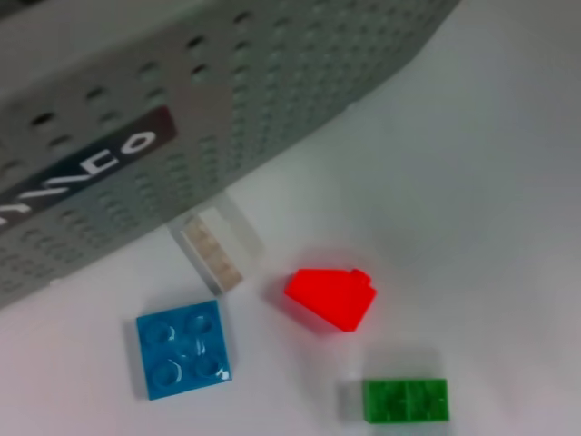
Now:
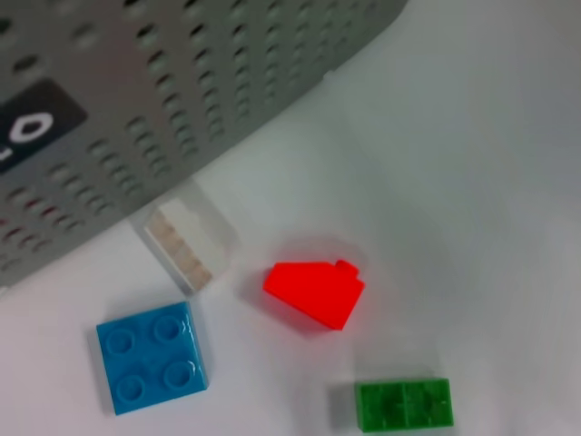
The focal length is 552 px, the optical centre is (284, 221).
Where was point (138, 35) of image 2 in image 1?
[234, 72]
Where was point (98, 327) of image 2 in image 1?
[138, 319]
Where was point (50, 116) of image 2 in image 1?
[153, 134]
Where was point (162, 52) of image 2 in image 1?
[245, 85]
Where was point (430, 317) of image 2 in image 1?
[432, 325]
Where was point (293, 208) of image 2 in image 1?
[314, 221]
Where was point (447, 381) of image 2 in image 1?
[445, 380]
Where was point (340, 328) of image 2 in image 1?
[353, 330]
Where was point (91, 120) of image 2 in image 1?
[178, 137]
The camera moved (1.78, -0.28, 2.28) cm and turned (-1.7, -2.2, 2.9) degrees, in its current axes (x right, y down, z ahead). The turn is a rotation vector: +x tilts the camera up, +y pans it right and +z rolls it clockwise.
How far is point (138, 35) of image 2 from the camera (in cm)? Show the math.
Same point in image 1: (234, 72)
Lens distortion: small
Corrected for the turn = (234, 72) rotated by (1.7, 2.2, -2.9) degrees = (247, 57)
Parallax in x = 247 - 138 = 109 px
Pixels from centre = 247 - 284 = -37 px
Depth = (focal length * move right - pixels from centre * move ahead) / parallax = (552 * 1.78 - (-37) * 2.28) / 109 = (982.56 - (-84.36)) / 109 = 1066.92 / 109 = 9.8 cm
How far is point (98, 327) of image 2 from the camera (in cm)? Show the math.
Same point in image 1: (138, 319)
Lens distortion: small
Corrected for the turn = (138, 319) rotated by (1.7, 2.2, -2.9) degrees = (166, 308)
Parallax in x = 166 - 98 = 68 px
Pixels from centre = 166 - 284 = -118 px
Depth = (focal length * move right - pixels from centre * move ahead) / parallax = (552 * 1.78 - (-118) * 2.28) / 68 = (982.56 - (-269.04)) / 68 = 1251.6 / 68 = 18.4 cm
